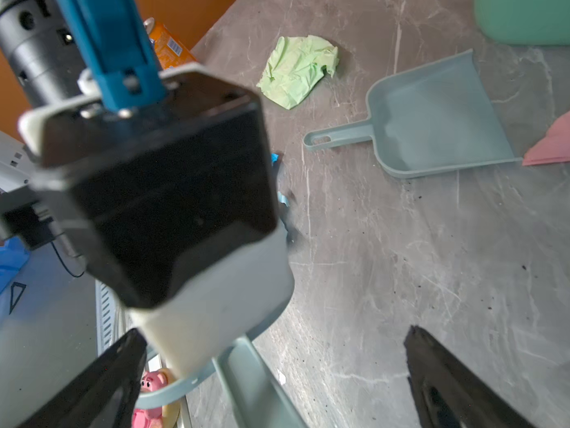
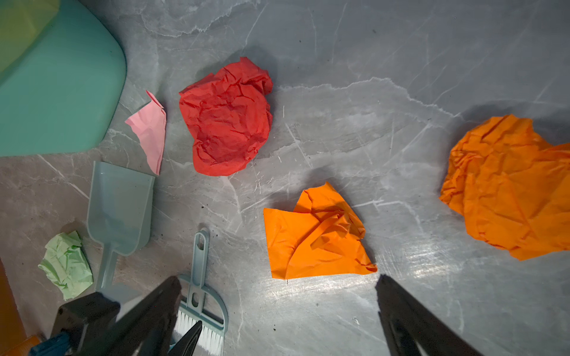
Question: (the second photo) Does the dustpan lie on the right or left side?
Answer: left

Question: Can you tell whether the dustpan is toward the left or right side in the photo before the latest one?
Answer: right

